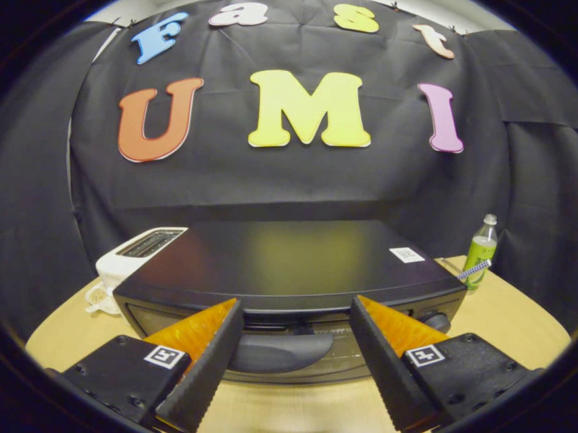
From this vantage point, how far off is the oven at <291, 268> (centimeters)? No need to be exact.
21 centimetres.
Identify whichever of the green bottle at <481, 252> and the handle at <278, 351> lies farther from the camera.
The green bottle.
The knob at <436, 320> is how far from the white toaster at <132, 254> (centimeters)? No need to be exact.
42 centimetres.
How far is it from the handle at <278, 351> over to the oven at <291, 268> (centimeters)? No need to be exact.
10 centimetres.
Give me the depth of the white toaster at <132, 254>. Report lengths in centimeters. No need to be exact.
30 centimetres.
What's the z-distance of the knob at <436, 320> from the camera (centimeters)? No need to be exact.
15 centimetres.
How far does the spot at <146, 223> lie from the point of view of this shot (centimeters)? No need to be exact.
58 centimetres.
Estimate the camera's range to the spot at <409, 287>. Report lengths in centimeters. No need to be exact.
16 centimetres.
